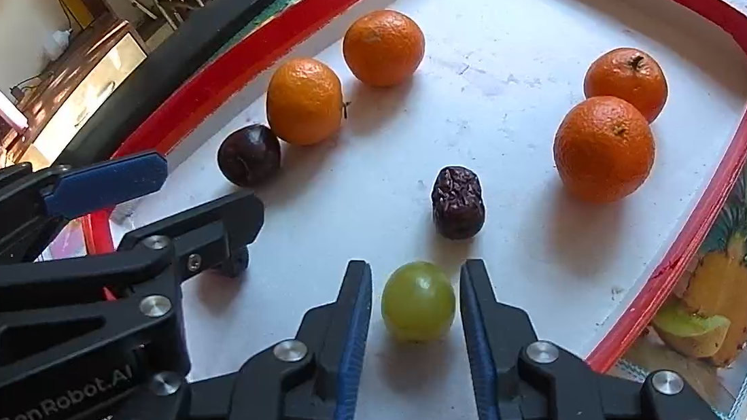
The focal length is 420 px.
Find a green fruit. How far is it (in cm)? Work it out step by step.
Location: (419, 296)
Edges: (418, 261), (418, 341)
Size in the image = 341 - 261 = 80 px
Physical size ~ 2.3 cm
Distance from the camera = focal length * physical size / size in the image = 420 * 2.3 / 80 = 12.1 cm
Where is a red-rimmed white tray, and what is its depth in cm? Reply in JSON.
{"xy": [517, 2], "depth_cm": 20.3}
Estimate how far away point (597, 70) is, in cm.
14.2
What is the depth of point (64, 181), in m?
0.12
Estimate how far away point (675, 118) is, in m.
0.15
